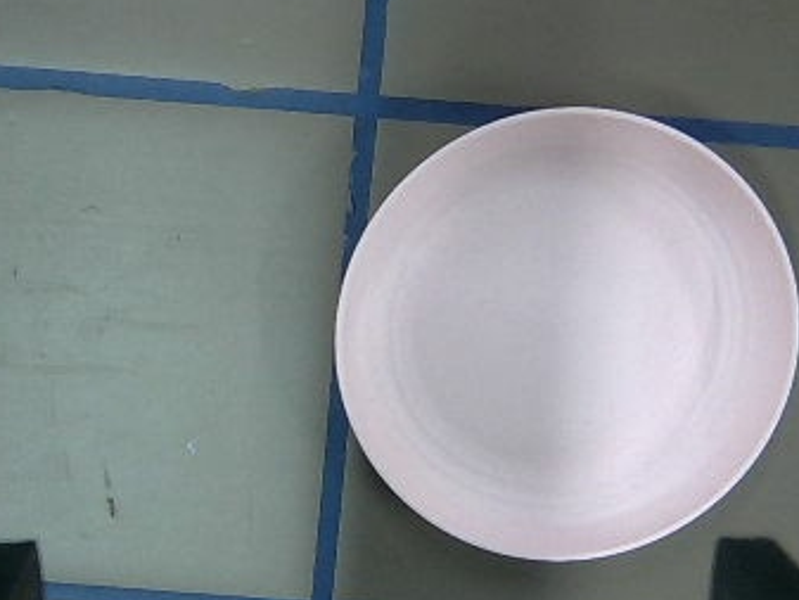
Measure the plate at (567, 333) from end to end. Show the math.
Real size: about 19.6 cm
Opposite edges: (337, 333), (797, 333)
Size in pixels = 797 - 337 = 460 px
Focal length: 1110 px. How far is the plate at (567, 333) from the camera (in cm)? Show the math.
Distance from the camera = focal length * real size / size in pixels = 1110 * 19.6 / 460 = 47.3 cm
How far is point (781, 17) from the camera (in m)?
0.47
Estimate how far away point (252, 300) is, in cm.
49.7
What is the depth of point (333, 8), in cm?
47.3
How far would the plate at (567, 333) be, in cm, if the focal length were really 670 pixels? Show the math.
Distance from the camera = focal length * real size / size in pixels = 670 * 19.6 / 460 = 28.5 cm
